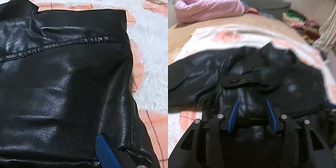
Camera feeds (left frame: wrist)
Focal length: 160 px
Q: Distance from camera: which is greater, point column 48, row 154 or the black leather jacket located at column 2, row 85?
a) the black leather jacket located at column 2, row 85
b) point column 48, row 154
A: a
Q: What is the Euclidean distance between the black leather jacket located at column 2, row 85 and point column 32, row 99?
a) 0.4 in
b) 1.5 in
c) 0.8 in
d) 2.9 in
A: b
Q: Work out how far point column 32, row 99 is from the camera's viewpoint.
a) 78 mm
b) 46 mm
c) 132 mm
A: c
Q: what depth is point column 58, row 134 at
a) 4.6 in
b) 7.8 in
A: a
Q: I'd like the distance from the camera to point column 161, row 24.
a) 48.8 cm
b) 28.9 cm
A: b
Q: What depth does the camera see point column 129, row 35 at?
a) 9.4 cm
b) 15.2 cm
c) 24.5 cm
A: c
